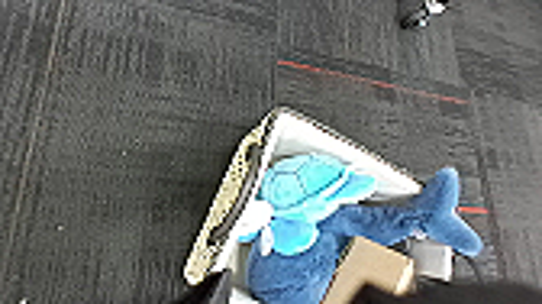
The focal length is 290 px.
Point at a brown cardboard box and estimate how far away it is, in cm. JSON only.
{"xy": [375, 266], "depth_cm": 41.5}
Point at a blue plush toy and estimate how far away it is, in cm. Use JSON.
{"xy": [308, 185], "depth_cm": 42.2}
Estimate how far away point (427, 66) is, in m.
0.86
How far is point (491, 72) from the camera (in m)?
0.98
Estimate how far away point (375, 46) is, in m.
0.80
